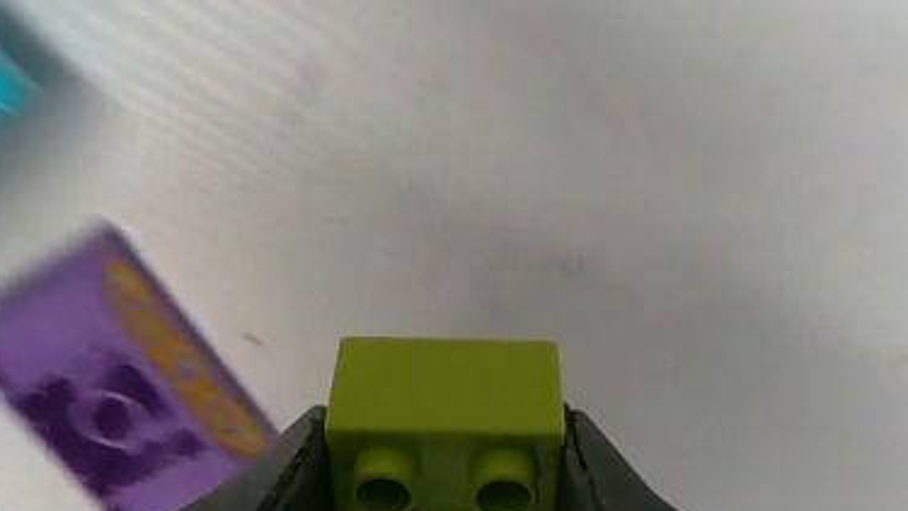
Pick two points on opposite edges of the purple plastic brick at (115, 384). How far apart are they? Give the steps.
Real size ~ 3.7 cm
Edge pixels: (44, 440), (191, 325)
Apparent size = sqrt((191 - 44)**2 + (440 - 325)**2) = 187 px
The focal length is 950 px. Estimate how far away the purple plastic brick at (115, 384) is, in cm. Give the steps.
Depth = focal length * real size / apparent size = 950 * 3.7 / 187 = 18.8 cm
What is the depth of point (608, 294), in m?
0.20
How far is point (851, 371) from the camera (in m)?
0.21
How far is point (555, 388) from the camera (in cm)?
13.7
